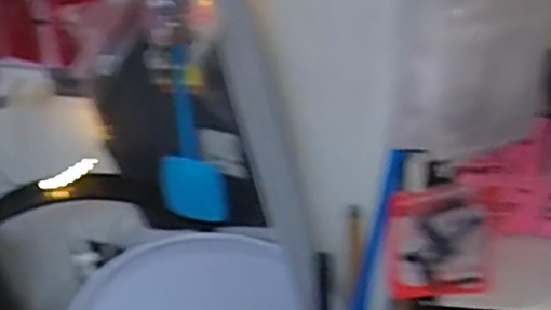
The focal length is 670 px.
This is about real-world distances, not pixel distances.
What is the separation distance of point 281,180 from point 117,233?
49.6cm

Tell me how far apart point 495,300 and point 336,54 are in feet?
1.224

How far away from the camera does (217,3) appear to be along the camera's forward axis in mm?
995

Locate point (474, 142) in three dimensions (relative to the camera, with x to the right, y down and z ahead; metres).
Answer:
(0.176, -0.011, 0.618)

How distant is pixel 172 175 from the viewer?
1.215 m

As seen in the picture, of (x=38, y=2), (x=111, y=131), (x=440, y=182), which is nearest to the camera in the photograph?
(x=440, y=182)

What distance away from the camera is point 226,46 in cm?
104.5

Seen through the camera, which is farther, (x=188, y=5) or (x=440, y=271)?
(x=188, y=5)

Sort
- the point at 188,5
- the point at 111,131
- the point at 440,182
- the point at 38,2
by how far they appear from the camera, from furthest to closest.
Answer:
the point at 111,131
the point at 38,2
the point at 188,5
the point at 440,182

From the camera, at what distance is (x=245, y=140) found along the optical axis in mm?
1167

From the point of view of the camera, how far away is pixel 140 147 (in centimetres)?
121.7

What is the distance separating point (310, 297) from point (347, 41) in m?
0.659

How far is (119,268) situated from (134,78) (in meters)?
0.523

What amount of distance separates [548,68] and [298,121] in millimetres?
547

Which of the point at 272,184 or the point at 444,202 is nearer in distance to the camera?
the point at 444,202

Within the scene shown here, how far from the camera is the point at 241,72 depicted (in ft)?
3.546

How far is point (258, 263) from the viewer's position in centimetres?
137.0

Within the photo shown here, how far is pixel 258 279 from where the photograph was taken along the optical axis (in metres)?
1.384

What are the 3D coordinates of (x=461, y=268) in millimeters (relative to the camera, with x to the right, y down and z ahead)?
(205, 126, 763)

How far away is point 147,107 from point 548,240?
25.15 inches

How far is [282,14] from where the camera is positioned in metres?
0.934

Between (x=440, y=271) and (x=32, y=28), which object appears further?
(x=32, y=28)

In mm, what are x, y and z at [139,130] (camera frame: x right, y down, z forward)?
(-241, -44, 1181)
